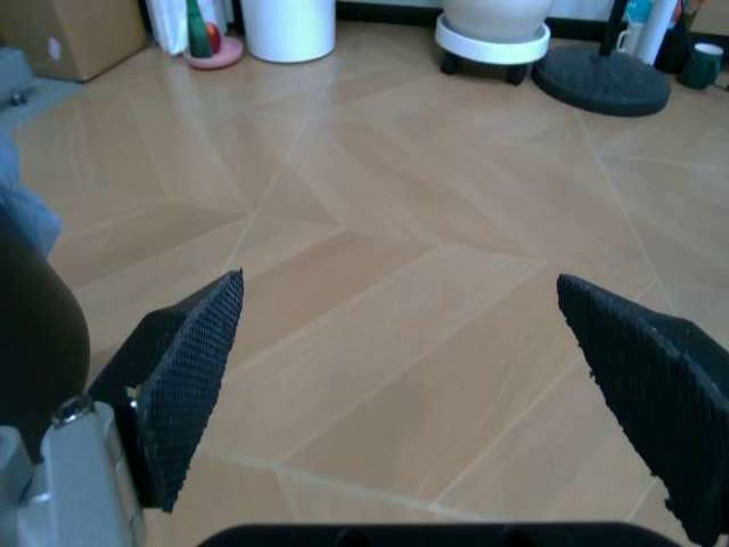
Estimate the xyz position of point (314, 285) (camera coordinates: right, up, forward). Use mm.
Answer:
(-81, -12, 658)

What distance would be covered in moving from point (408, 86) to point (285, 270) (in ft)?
2.573

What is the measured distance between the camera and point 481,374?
0.549m

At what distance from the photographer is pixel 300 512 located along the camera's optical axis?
0.431m

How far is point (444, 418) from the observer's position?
0.505m

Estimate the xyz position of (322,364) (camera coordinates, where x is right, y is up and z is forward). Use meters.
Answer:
(-0.057, -0.099, 0.557)

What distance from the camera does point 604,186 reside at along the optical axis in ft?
2.854

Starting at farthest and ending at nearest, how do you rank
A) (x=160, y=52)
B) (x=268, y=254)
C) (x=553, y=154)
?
1. (x=160, y=52)
2. (x=553, y=154)
3. (x=268, y=254)

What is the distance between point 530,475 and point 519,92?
3.411 feet

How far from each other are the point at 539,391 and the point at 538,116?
0.793 m

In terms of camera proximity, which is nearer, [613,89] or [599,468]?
[599,468]

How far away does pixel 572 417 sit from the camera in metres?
0.507

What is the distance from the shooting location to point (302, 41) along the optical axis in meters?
1.330

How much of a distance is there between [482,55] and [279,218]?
2.702ft

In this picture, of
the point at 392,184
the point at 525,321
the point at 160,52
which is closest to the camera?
the point at 525,321

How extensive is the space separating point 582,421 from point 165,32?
156.7cm

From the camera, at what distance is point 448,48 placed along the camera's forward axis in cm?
124.7

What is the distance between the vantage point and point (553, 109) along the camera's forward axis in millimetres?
1131

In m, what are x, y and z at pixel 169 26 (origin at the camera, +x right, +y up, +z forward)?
(-0.700, 0.683, 1.340)

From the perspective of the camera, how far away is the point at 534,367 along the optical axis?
1.828 ft

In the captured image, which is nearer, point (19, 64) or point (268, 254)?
point (268, 254)

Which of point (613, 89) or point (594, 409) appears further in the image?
point (613, 89)

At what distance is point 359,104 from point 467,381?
80.9 cm
